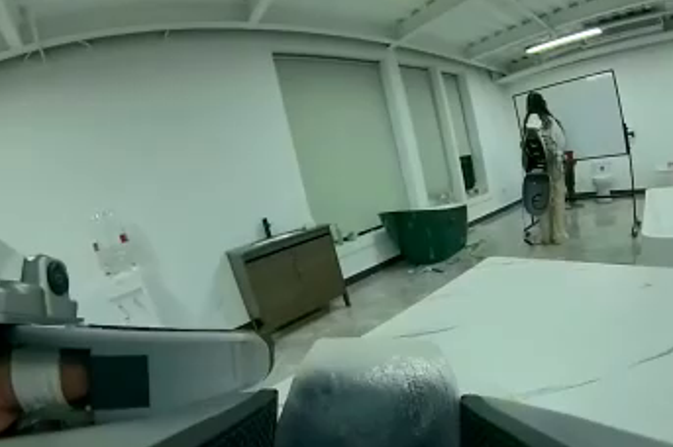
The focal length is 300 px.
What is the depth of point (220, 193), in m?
6.907
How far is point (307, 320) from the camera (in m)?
7.149
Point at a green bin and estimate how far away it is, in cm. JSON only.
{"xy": [434, 232], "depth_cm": 901.6}
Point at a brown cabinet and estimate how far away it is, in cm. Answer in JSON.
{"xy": [289, 273], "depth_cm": 659.1}
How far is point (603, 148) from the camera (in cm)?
789.6
